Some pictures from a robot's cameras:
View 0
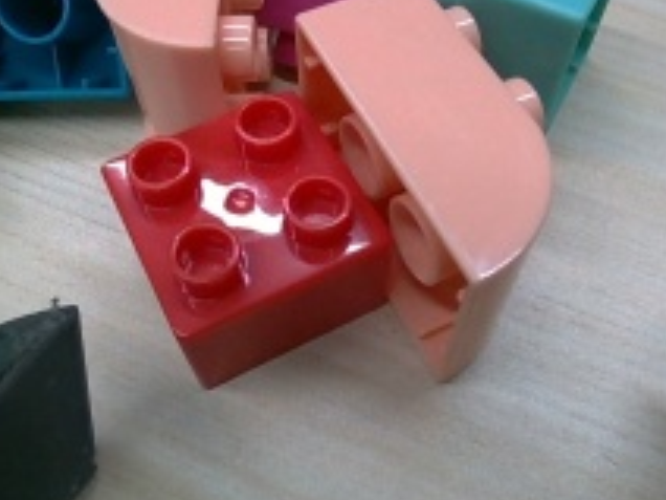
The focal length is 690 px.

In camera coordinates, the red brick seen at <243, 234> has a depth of 9.3 cm.
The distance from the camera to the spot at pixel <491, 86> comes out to 8.9 cm.
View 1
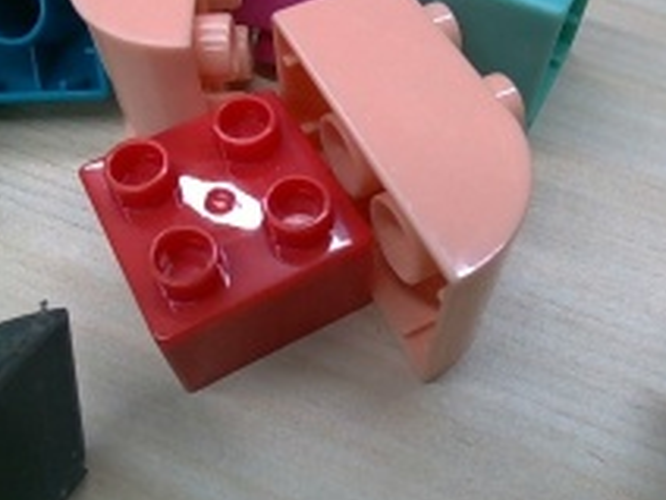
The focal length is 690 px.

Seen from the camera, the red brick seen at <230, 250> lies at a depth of 9.1 cm.
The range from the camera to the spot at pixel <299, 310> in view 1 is 9.7 cm.
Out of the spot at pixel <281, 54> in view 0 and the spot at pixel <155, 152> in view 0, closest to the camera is the spot at pixel <155, 152> in view 0.
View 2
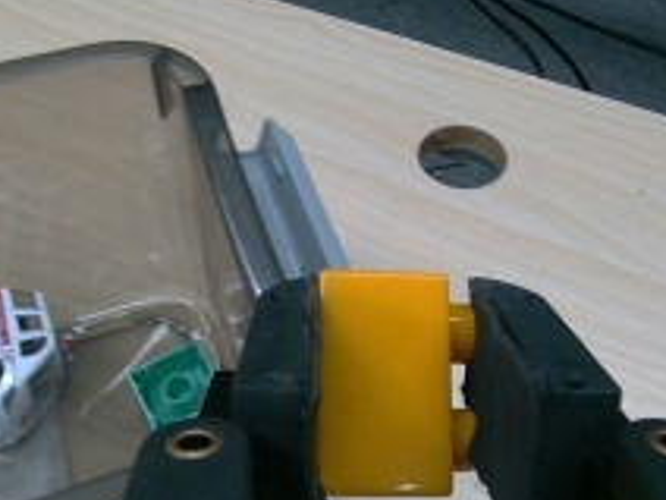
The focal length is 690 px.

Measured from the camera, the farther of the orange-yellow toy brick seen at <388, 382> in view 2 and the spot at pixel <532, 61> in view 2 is the spot at pixel <532, 61> in view 2.
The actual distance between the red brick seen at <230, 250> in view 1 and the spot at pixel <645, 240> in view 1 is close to 7.0 cm.
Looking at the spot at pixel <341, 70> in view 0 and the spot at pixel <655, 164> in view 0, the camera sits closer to the spot at pixel <341, 70> in view 0.
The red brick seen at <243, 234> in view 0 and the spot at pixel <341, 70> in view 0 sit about 2.5 cm from each other.
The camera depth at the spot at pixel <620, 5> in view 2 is 156.2 cm.
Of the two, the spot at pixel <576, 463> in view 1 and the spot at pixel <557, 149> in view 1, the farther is the spot at pixel <557, 149> in view 1.
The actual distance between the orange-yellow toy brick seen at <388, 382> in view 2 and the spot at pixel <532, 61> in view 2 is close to 146.5 cm.
